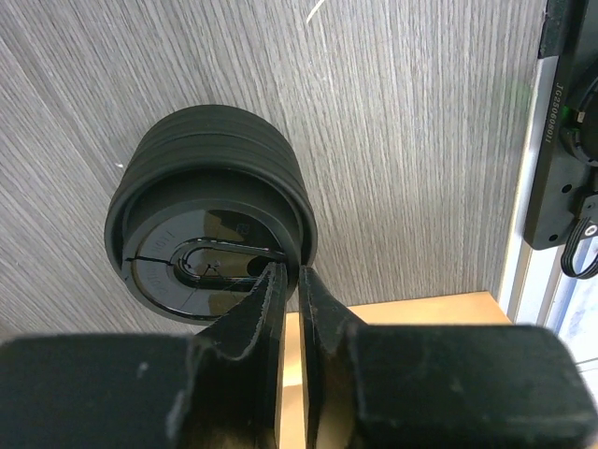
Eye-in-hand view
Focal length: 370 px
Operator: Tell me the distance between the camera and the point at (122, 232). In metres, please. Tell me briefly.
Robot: Roughly 0.141m from the viewpoint.
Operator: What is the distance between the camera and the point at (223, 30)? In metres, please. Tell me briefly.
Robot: The depth is 0.156m.
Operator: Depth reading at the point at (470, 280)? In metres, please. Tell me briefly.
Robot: Maybe 0.275m.
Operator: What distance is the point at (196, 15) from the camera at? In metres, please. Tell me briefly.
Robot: Looks like 0.151m.
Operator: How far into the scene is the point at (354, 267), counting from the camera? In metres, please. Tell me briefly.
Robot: Close to 0.251m.
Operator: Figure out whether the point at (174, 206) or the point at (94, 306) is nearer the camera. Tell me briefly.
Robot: The point at (174, 206) sits closer.
